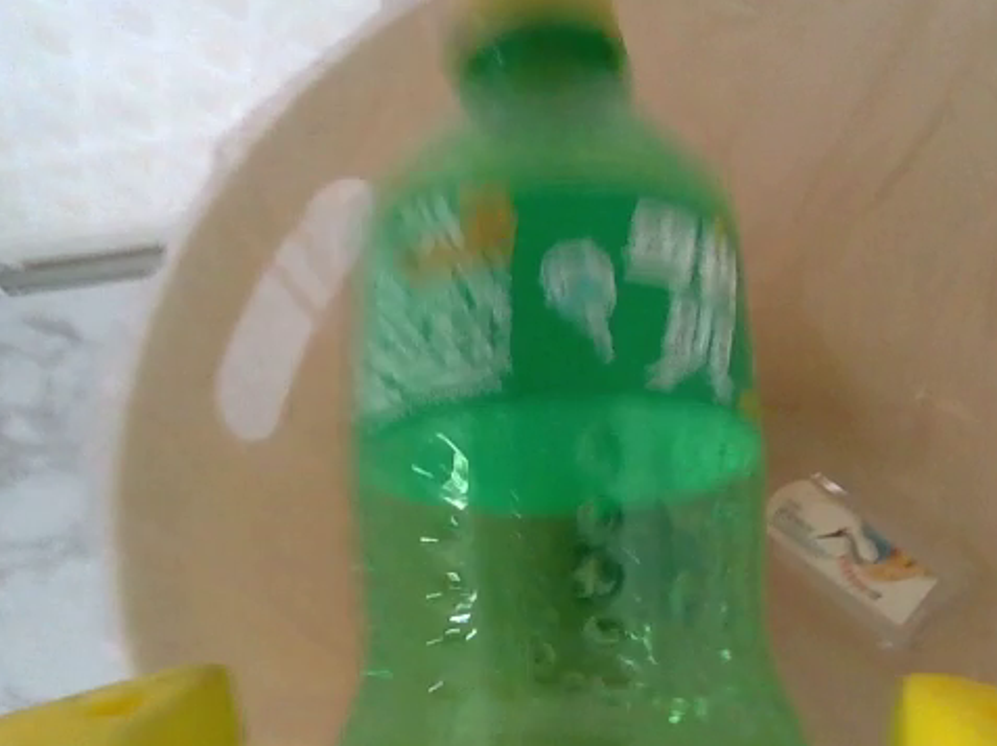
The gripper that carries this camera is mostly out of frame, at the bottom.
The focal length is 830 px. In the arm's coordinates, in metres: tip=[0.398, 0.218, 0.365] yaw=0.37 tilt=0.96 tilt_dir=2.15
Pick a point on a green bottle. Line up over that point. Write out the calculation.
Green bottle: at (571, 721)
Spot straight below the gripper: (565, 713)
Error right in the image ≈ 0.002 m
Error up in the image ≈ -0.001 m
Image right, in the arm's axes = (cos(yaw), sin(yaw)) = (cos(0.37), sin(0.37)) = (0.932, 0.362)
Image up, in the arm's axes = (-sin(yaw), cos(yaw)) = (-0.362, 0.932)
Move = error right × image right + error up × image up = 0.002 × (0.932, 0.362) + (-0.001) × (-0.362, 0.932) = (0.002, 0.000) m
Goal = tip + move = (0.398, 0.218) + (0.002, 0.000) = (0.400, 0.218) m
Length of the move = √(0.002² + 0.000²) = 0.002 m
Lined up before moving (within 0.02 m)? 0.002 < 0.02, so yes
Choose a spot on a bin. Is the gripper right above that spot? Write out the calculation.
Bin: at (958, 111)
Spot straight below the gripper: (565, 713)
Error right in the image ≈ 0.087 m
Error up in the image ≈ 0.171 m
Image right, in the arm's axes = (cos(yaw), sin(yaw)) = (cos(0.37), sin(0.37)) = (0.932, 0.362)
Image up, in the arm's axes = (-sin(yaw), cos(yaw)) = (-0.362, 0.932)
Move = error right × image right + error up × image up = 0.087 × (0.932, 0.362) + 0.171 × (-0.362, 0.932) = (0.019, 0.191) m
Goal = tip + move = (0.398, 0.218) + (0.019, 0.191) = (0.417, 0.409) m
Length of the move = √(0.019² + 0.191²) = 0.192 m
Lined up (within 0.02 m)? 0.192 ≥ 0.02, so no
